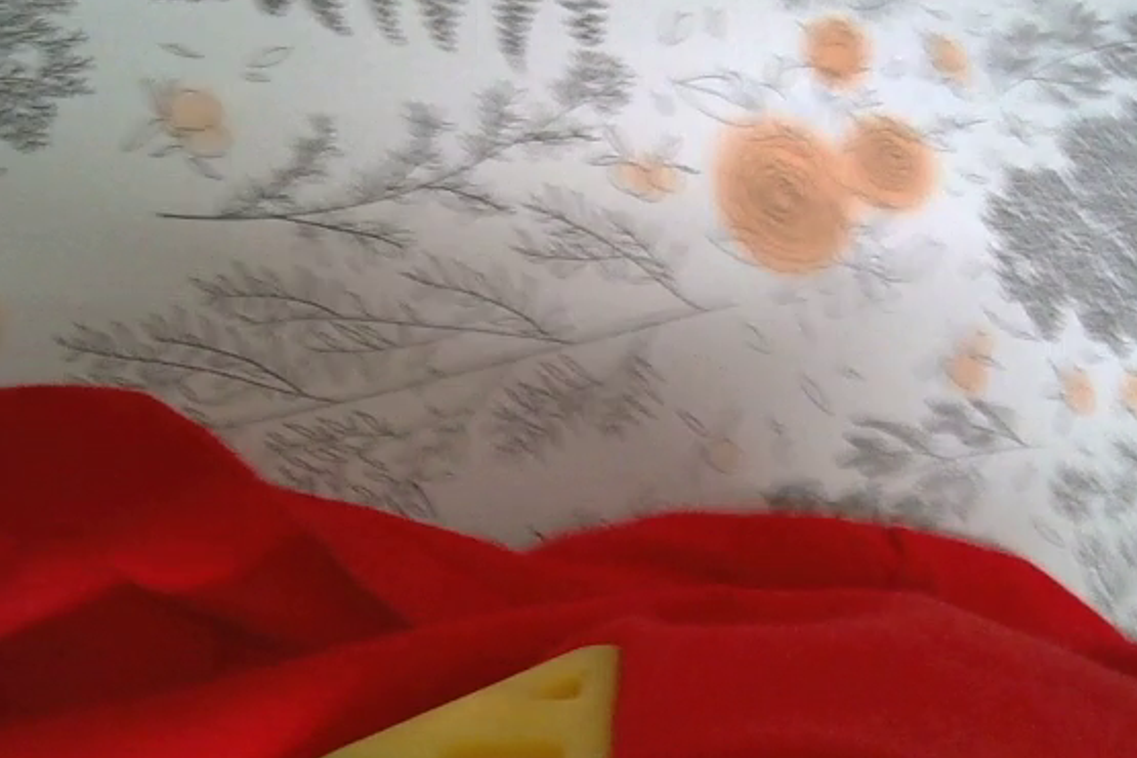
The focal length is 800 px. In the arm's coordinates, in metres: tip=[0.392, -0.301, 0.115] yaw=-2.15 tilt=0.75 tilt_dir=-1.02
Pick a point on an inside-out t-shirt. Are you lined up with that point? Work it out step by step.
Inside-out t-shirt: at (871, 718)
Spot straight below the gripper: (503, 637)
Offset right in the picture ~ 0.011 m
Offset up in the picture ~ 0.000 m
Picture right, in the arm's axes = (cos(yaw), sin(yaw)) = (cos(-2.15), sin(-2.15)) = (-0.547, -0.837)
Picture up, in the arm's axes = (-sin(yaw), cos(yaw)) = (0.837, -0.547)
Move = offset right * picture right + offset up * picture up = 0.011 * (-0.547, -0.837) + 0.000 * (0.837, -0.547) = (-0.006, -0.009) m
Target = tip + move = (0.392, -0.301) + (-0.006, -0.009) = (0.386, -0.310) m
Length of the move = sqrt((-0.006)**2 + (-0.009)**2) = 0.011 m
Lined up (within 0.02 m)? 0.011 < 0.02, so yes
